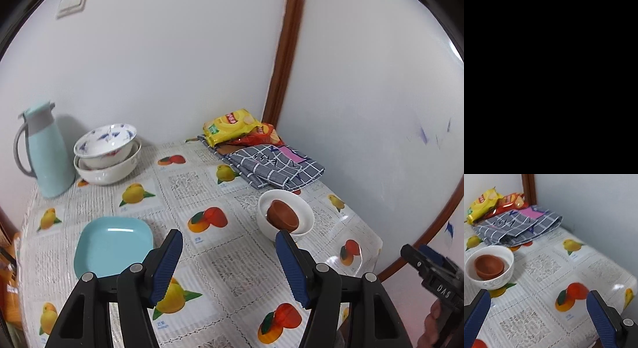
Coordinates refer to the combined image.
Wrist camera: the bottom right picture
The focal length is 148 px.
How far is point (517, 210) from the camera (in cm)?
55.0
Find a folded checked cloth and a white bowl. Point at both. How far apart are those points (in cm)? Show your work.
Folded checked cloth: pixel (519, 226), depth ≈ 50.0 cm
White bowl: pixel (494, 283), depth ≈ 29.8 cm
Gap in the image plane ≈ 15.9 cm
Depth gap = 50.0 − 29.8 = 20.2 cm
Total distance = √(gap in the image plane² + depth gap²) = √(15.9² + 20.2²) = 25.7 cm
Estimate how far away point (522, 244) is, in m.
0.462
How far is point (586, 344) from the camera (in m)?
0.235
